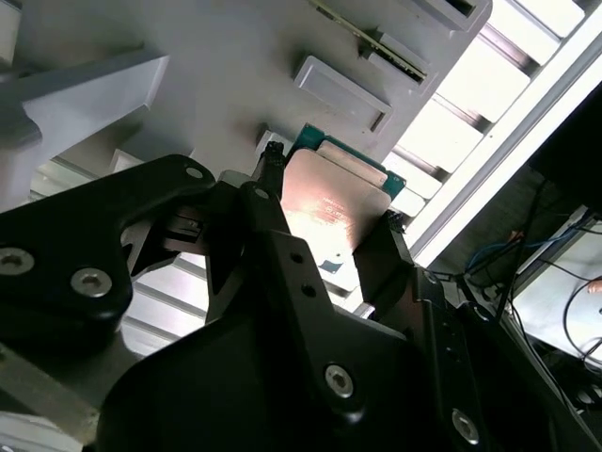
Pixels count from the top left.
Q1. Can you tell if the surface at (x=339, y=290) is more than 20cm away from the camera? (yes/no)
A1. Yes.

Q2. Can you tell if the surface at (x=413, y=257) is more than 43cm away from the camera? (yes/no)
A2. No.

Q3. Can you tell if the surface at (x=462, y=151) is more than 10cm away from the camera? (yes/no)
A3. Yes.

Q4. Can you tell if the surface at (x=404, y=78) is more than 50cm away from the camera? (yes/no)
A4. No.

Q5. Can you tell if the surface at (x=78, y=340) is more than 10cm away from the camera? (yes/no)
A5. No.

